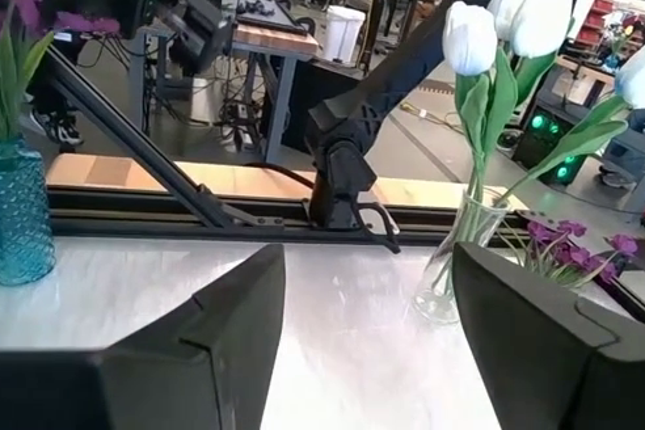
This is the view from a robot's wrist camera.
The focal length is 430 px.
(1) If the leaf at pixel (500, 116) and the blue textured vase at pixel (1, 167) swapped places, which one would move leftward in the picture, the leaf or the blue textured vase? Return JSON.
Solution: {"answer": "the leaf"}
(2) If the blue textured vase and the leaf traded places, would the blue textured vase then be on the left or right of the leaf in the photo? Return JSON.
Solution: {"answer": "right"}
